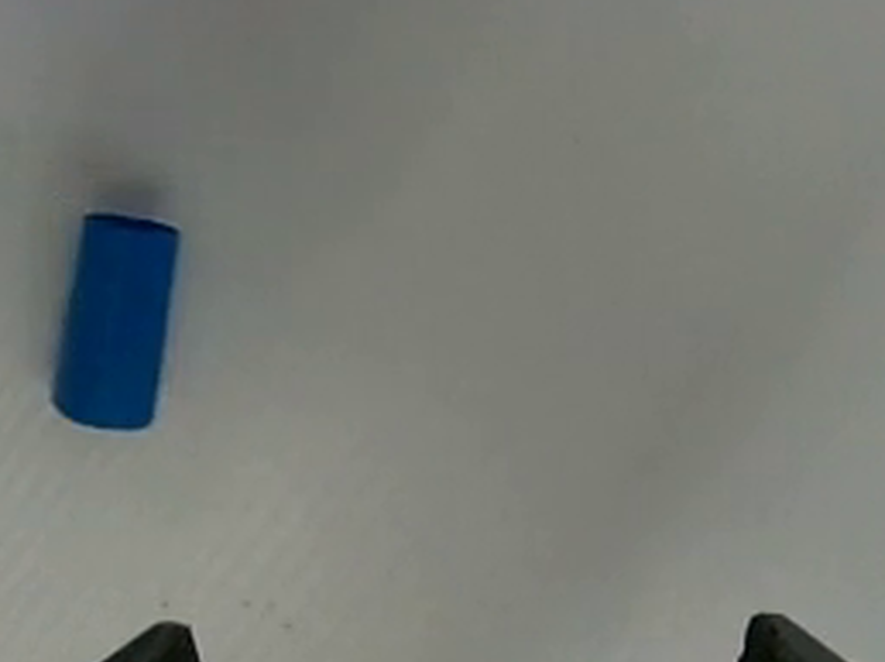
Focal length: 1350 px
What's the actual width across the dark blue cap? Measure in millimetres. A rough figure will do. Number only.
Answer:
15
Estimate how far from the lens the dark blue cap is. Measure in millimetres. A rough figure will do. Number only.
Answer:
200
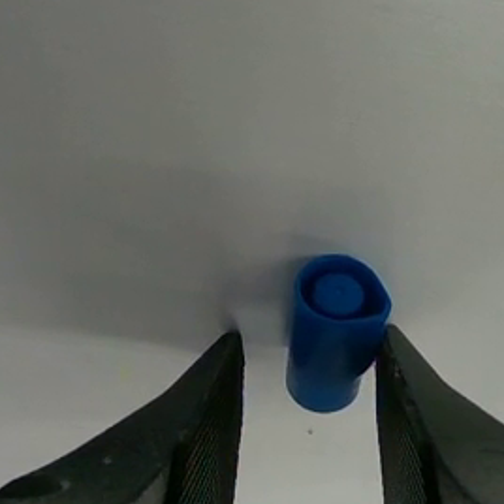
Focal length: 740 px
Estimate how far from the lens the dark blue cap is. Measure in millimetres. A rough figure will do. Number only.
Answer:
128
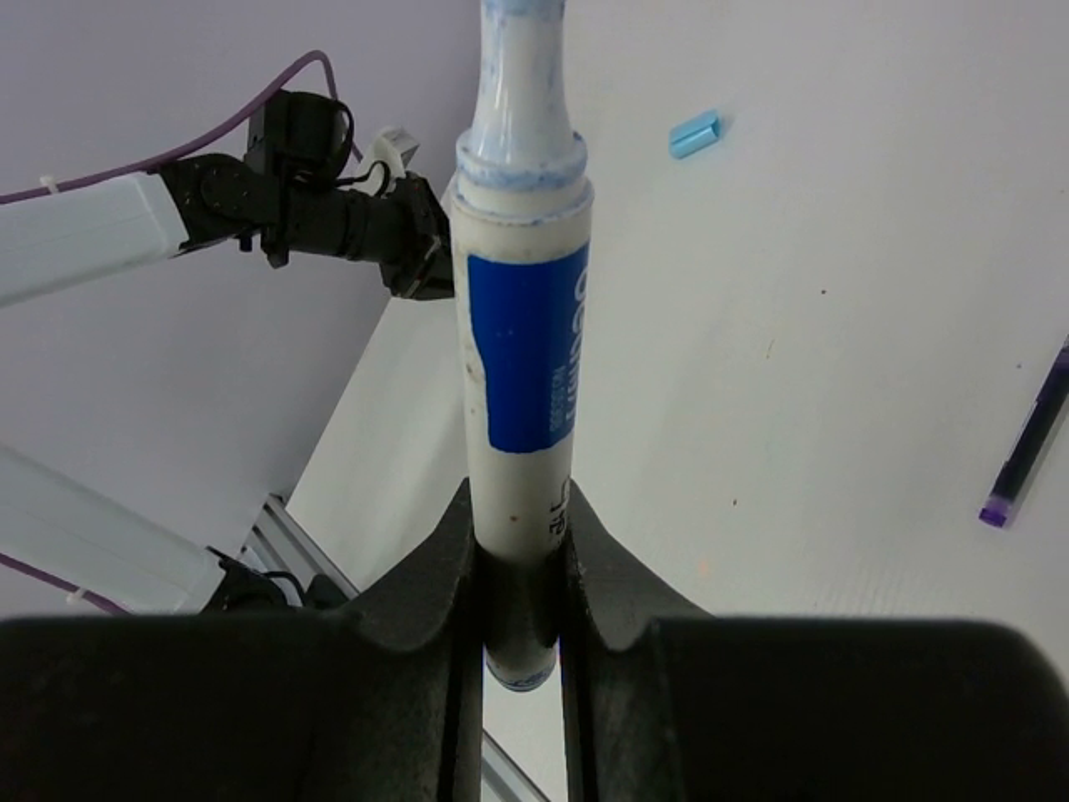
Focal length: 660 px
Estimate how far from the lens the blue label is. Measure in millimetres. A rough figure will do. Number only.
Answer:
67
